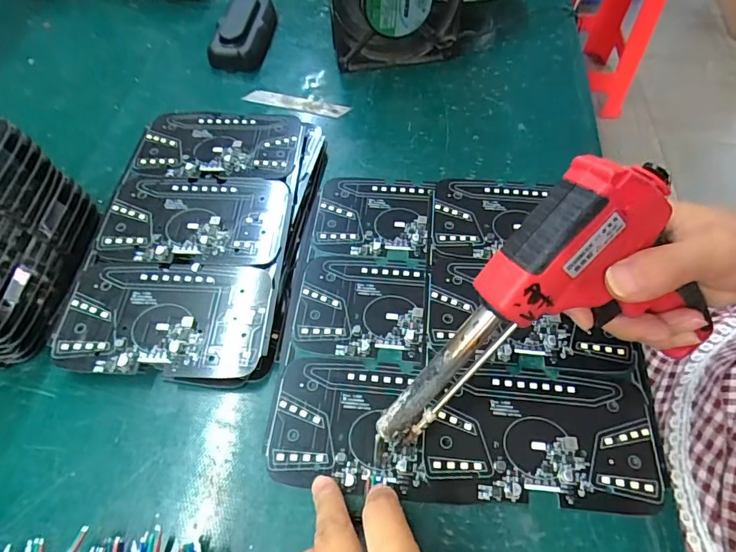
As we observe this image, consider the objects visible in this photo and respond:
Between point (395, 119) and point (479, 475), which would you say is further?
point (395, 119)

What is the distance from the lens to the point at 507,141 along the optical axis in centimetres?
40.5

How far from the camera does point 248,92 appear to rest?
445 millimetres

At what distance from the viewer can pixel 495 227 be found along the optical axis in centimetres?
34.8

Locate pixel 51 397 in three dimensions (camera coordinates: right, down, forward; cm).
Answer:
(-19.7, 7.6, 28.6)

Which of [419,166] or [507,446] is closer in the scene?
[507,446]

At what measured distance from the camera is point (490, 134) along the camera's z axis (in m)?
0.410

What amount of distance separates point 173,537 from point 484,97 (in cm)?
41.9

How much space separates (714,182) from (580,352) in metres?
1.575

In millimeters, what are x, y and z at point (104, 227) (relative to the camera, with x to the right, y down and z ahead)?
(-190, -35, 333)

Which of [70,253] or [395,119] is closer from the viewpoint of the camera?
[70,253]

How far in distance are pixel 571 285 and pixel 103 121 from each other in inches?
16.64

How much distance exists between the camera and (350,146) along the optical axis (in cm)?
40.4

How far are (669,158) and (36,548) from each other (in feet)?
5.788

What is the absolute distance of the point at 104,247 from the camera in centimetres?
32.4

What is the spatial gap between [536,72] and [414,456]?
1.271 ft

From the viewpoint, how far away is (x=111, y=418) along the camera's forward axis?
10.99 inches

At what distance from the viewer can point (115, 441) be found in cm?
27.2

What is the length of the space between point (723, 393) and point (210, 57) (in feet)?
1.702

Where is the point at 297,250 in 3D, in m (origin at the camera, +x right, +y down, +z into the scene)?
(-0.052, -0.019, 0.343)

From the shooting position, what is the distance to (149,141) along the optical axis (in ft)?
1.247

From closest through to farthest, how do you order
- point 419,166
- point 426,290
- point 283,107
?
1. point 426,290
2. point 419,166
3. point 283,107

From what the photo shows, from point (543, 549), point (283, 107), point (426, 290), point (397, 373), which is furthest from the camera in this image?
point (283, 107)
